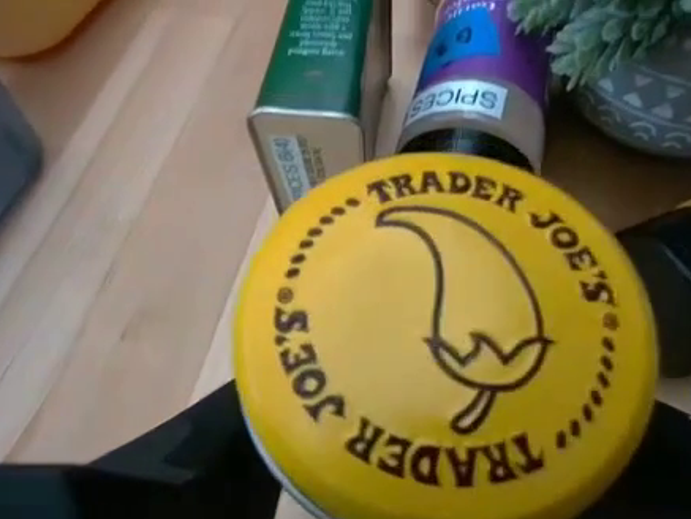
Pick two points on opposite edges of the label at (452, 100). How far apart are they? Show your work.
Physical span ~ 3.0 cm
Edges: (411, 104), (506, 96)
Span in pixels = sqrt((506 - 411)**2 + (104 - 96)**2) = 95 px
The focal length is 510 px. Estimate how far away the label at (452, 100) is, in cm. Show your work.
Depth = focal length * physical span / span in pixels = 510 * 3.0 / 95 = 16.1 cm
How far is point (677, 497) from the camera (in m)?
0.062
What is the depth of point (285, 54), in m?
0.146
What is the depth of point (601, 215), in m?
0.186
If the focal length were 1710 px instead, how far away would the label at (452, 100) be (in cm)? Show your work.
Depth = focal length * physical span / span in pixels = 1710 * 3.0 / 95 = 54.0 cm
